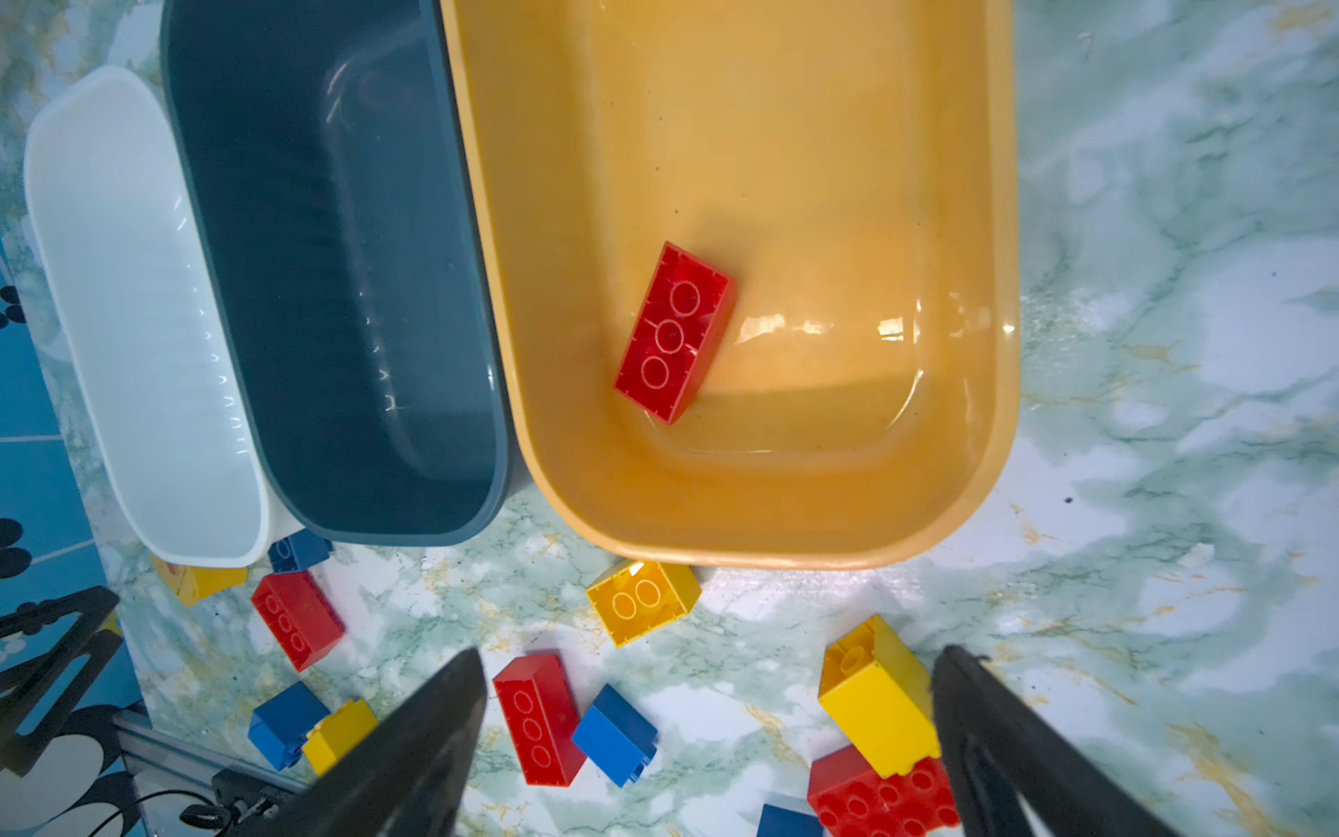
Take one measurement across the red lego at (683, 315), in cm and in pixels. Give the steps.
Real span ≈ 6.2 cm
Edges: (649, 412), (703, 263)
Span in pixels = √((703 − 649)² + (412 − 263)²) = 158 px
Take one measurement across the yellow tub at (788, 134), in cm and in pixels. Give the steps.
Real span ≈ 16.2 cm
Edges: (490, 284), (1017, 284)
Span in pixels = 1017 − 490 = 527 px
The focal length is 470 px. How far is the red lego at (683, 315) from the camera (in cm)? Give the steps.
Depth = focal length × real span ÷ span in pixels = 470 × 6.2 ÷ 158 = 18.4 cm
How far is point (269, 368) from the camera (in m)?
0.239
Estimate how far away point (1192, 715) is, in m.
0.175
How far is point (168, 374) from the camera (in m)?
0.321
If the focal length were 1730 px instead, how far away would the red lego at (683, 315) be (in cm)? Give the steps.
Depth = focal length × real span ÷ span in pixels = 1730 × 6.2 ÷ 158 = 67.9 cm
